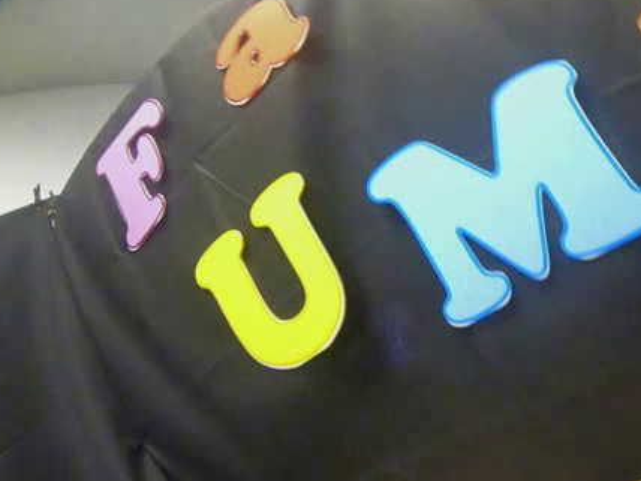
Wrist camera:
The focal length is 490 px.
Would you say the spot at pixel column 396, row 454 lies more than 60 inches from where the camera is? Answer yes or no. no
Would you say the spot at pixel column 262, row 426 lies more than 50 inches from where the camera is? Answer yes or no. no
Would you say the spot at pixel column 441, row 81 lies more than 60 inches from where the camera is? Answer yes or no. no
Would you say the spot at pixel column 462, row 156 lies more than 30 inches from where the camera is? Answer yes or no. no
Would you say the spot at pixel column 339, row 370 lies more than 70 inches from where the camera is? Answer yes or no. no
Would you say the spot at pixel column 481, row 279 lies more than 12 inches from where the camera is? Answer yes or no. yes
